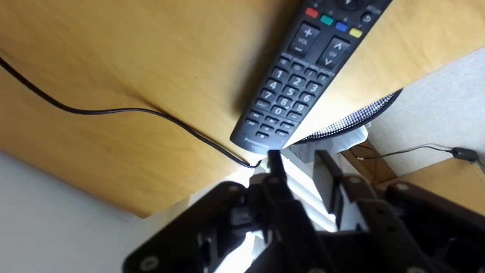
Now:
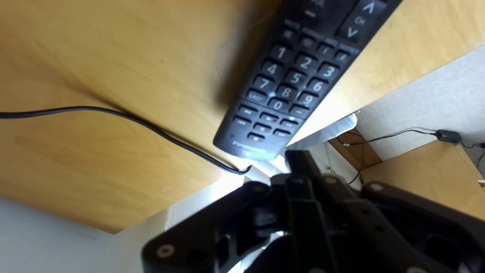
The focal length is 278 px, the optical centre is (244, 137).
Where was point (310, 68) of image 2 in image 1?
[300, 85]
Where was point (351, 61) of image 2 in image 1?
[330, 81]
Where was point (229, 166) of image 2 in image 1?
[242, 161]
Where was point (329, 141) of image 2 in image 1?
[342, 154]
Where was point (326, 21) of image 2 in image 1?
[309, 54]
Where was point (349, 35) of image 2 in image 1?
[326, 63]
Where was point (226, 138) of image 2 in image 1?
[239, 135]
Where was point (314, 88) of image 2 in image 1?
[304, 99]
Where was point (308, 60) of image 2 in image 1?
[299, 79]
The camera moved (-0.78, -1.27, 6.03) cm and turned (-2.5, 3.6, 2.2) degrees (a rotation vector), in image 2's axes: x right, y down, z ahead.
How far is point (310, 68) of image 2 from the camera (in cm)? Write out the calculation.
In image 1: (300, 85)
Lens distortion: small
Without the rotation = (300, 85) rotated by (2.5, -3.6, -2.2) degrees = (280, 71)
Parallax in x = 280 - 310 = -30 px
Pixels from centre = 280 - 244 = 36 px
Depth = (focal length × move right - pixels from centre × move ahead) / parallax = (278 × (-0.78) - 36 × 6.03) / (-30) = (-216.84 - 217.08) / (-30) = -433.92 / (-30) = 14.5 cm
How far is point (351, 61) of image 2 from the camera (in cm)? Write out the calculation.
In image 1: (330, 81)
Lens distortion: small
Without the rotation = (330, 81) rotated by (2.5, -3.6, -2.2) degrees = (310, 66)
Parallax in x = 310 - 351 = -41 px
Pixels from centre = 310 - 244 = 66 px
Depth = (focal length × move right - pixels from centre × move ahead) / parallax = (278 × (-0.78) - 66 × 6.03) / (-41) = (-216.84 - 397.98) / (-41) = -614.82 / (-41) = 15.0 cm
